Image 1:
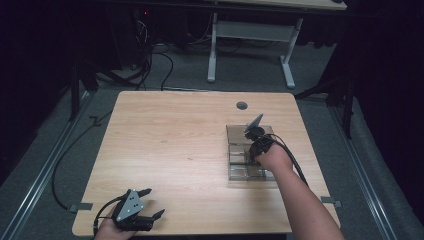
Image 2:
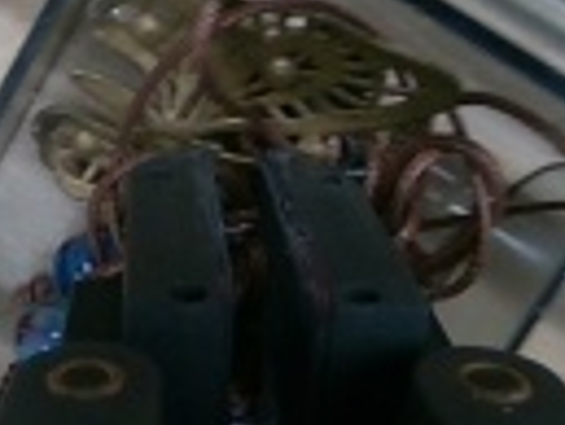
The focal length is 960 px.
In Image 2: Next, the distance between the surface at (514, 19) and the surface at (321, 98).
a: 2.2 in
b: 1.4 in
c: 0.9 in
b

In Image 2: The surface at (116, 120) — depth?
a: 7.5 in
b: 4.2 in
b

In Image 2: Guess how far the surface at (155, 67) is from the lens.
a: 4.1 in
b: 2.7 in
a

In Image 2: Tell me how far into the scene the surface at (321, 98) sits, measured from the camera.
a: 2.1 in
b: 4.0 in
b

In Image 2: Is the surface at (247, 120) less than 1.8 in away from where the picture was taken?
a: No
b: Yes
a

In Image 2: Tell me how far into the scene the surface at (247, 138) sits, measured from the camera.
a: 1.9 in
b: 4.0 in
b

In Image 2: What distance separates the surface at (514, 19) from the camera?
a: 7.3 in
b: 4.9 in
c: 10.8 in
b

